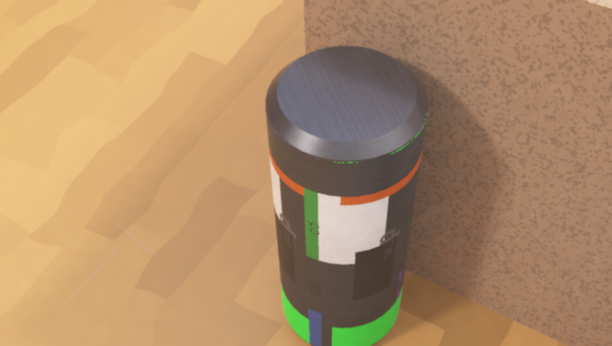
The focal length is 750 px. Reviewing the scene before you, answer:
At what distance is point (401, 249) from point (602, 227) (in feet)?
0.236

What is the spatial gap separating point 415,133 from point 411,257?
124 millimetres

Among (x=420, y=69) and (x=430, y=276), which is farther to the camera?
(x=430, y=276)

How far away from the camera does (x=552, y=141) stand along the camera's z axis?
0.826 feet

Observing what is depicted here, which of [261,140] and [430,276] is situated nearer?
[430,276]

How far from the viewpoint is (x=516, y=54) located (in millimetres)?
235

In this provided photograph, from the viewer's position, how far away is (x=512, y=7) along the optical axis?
0.224m

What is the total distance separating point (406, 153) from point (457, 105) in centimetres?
4.0

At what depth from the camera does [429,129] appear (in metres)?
0.279

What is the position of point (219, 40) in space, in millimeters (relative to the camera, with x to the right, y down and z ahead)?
(-54, -83, 467)

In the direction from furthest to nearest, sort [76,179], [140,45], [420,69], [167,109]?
[140,45], [167,109], [76,179], [420,69]

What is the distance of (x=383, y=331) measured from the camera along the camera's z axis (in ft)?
1.054

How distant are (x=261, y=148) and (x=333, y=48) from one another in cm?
15.9

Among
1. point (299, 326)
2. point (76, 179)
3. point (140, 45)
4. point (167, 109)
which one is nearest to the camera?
point (299, 326)

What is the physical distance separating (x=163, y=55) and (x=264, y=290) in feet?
0.594

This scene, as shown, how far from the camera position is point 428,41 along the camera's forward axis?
0.821ft

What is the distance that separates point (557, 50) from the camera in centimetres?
22.6

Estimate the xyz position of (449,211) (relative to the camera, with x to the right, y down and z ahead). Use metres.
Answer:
(0.059, 0.016, 0.306)

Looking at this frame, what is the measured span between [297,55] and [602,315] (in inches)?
9.37

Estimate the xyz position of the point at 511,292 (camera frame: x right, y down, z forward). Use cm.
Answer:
(8.9, 5.2, 32.2)

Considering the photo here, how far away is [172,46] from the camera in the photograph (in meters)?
0.464

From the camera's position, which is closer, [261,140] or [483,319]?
[483,319]

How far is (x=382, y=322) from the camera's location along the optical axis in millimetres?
313
